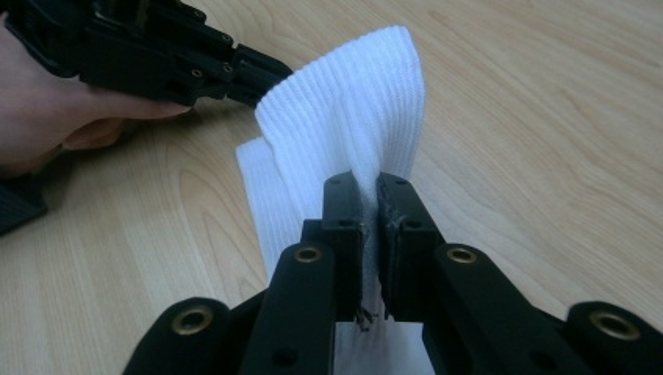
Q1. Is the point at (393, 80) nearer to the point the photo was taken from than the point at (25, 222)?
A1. Yes

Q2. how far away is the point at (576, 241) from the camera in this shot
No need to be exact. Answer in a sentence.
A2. The camera is separated from the point at (576, 241) by 17 centimetres.

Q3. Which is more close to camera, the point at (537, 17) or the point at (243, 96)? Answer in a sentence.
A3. Between the point at (537, 17) and the point at (243, 96), the one that comes first in depth is the point at (243, 96).

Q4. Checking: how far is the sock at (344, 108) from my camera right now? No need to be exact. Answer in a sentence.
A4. The camera is separated from the sock at (344, 108) by 10 centimetres.

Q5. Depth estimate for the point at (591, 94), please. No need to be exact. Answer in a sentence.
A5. In this image, the depth of the point at (591, 94) is roughly 21 centimetres.

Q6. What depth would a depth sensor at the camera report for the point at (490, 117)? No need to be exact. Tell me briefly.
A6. The point at (490, 117) sits 21 centimetres from the camera.

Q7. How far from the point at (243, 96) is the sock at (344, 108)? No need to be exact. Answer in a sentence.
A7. Measured point to point, the sock at (344, 108) and the point at (243, 96) are 13 centimetres apart.

